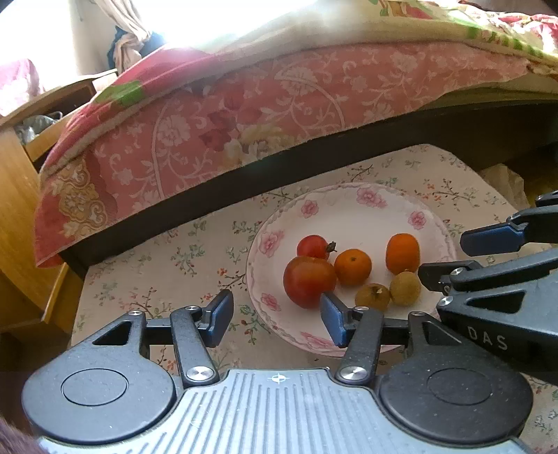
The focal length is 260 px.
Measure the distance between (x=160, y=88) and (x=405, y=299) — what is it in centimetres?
32.4

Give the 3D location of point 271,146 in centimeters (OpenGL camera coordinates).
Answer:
(-0.8, 10.9, -30.6)

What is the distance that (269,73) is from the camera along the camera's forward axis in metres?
0.272

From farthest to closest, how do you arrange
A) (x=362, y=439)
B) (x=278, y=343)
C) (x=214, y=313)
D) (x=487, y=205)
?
(x=487, y=205)
(x=278, y=343)
(x=214, y=313)
(x=362, y=439)

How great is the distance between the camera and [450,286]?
109 mm

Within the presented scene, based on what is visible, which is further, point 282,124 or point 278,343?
point 282,124

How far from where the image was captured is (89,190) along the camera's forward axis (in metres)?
0.284

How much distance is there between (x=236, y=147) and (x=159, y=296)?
19.7 centimetres

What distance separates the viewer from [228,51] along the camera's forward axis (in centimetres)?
23.8

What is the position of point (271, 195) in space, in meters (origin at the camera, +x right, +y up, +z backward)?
(-0.008, 0.053, -0.339)

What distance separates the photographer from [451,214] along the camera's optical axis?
244mm

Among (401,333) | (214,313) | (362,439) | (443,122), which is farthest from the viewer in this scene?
(443,122)

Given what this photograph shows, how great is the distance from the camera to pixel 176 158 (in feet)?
0.968

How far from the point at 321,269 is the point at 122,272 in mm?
271

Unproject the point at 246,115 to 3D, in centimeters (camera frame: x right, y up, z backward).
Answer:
(-3.8, 14.3, -28.7)

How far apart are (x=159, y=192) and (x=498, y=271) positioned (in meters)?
0.342

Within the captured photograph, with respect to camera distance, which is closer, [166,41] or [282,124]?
[282,124]

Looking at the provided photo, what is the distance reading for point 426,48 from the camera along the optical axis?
27.0 cm

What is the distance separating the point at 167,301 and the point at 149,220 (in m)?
0.125

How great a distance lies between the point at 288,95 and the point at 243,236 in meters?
0.181

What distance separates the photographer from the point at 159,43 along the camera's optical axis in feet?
5.812

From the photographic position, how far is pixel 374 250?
0.237 metres

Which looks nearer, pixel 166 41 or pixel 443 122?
pixel 443 122
